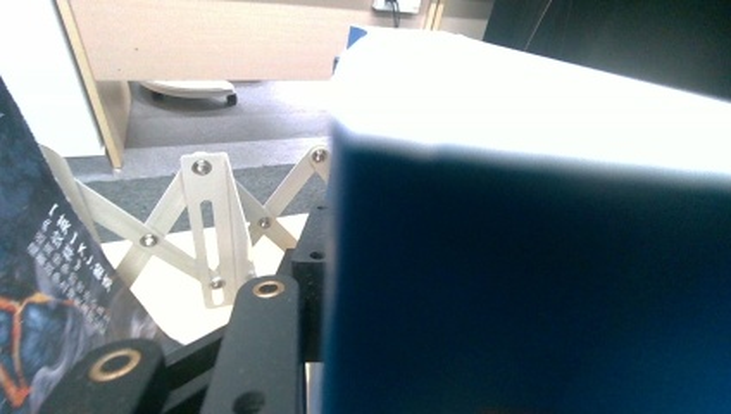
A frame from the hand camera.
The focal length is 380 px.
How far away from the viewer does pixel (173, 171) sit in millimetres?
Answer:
1410
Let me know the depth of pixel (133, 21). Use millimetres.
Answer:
1100
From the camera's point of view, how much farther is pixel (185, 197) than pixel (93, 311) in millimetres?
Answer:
34
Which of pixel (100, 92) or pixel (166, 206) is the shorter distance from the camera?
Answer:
pixel (166, 206)
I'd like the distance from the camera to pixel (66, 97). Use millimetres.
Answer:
1155
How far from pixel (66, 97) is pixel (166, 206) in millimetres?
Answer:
1293
